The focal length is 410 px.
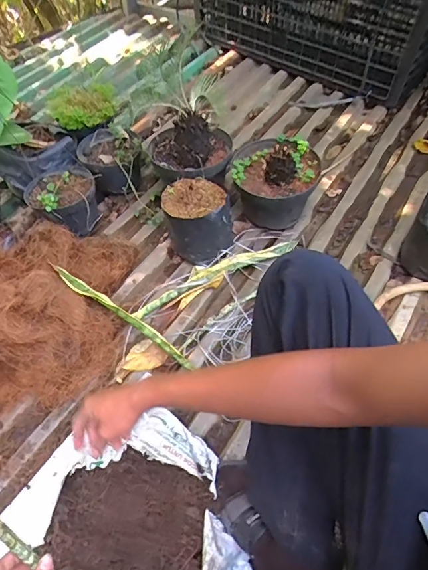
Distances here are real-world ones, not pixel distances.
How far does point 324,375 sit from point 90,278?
2.178ft

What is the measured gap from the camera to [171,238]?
1.008 meters

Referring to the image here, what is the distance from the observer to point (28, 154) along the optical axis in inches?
44.01

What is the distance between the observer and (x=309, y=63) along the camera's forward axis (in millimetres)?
1598

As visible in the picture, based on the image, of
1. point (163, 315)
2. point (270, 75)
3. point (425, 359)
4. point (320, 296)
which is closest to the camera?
point (425, 359)

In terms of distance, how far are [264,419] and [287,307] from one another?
0.136m

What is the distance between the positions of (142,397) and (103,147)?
84.2cm

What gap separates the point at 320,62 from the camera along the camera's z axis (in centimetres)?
156.6

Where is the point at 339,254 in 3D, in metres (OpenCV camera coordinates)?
(0.316, -0.076, 1.028)

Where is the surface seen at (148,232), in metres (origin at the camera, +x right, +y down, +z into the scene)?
(-0.173, -0.140, 1.079)

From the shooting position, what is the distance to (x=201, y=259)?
98.0 cm

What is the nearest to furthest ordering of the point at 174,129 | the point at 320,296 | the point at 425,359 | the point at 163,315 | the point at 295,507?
the point at 425,359, the point at 320,296, the point at 295,507, the point at 163,315, the point at 174,129

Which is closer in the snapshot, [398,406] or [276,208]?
[398,406]

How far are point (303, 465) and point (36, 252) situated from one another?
73.0cm

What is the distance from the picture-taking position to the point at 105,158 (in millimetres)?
1119

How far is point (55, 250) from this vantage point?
37.01 inches

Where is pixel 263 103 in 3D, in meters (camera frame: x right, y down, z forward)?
(0.194, -0.708, 1.596)

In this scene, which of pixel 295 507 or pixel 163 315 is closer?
pixel 295 507

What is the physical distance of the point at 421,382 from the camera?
34.1cm

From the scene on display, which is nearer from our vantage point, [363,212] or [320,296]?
[320,296]

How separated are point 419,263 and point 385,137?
586 mm

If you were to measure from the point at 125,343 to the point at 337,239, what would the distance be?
1.947ft

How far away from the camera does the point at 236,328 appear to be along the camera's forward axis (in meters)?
0.905
